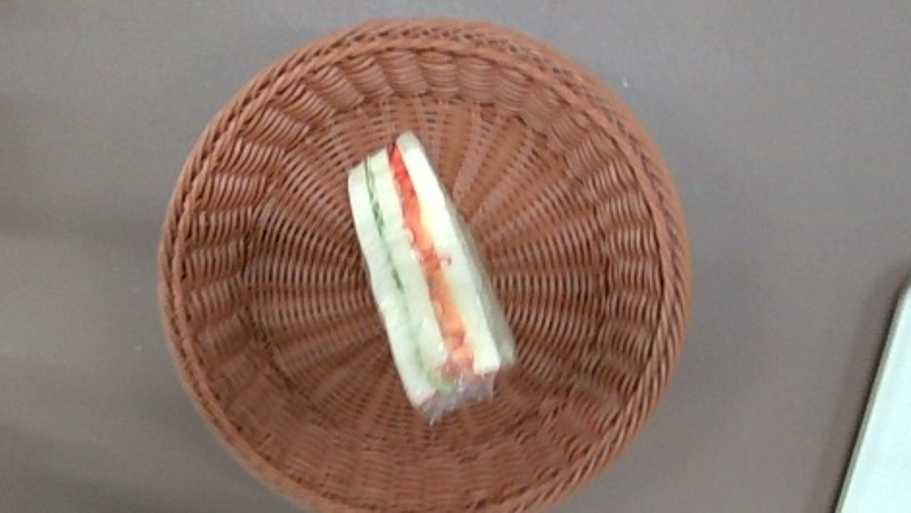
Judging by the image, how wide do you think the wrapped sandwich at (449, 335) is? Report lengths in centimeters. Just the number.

5

